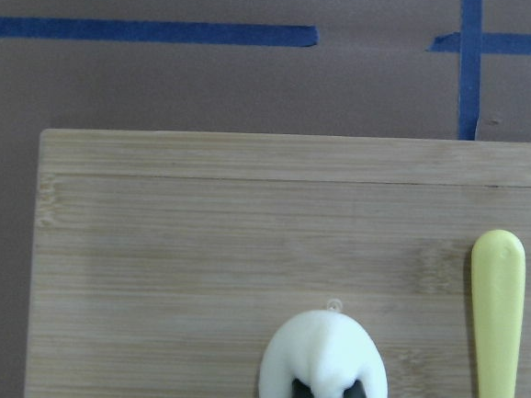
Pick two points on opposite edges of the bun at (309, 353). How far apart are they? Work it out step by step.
Actual size ≈ 4.6 cm
Opposite edges: (264, 353), (379, 353)
Size in the image = 379 − 264 = 115 px
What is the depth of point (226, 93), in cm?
19.7
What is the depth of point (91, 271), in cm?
17.7
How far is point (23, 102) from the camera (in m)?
0.196
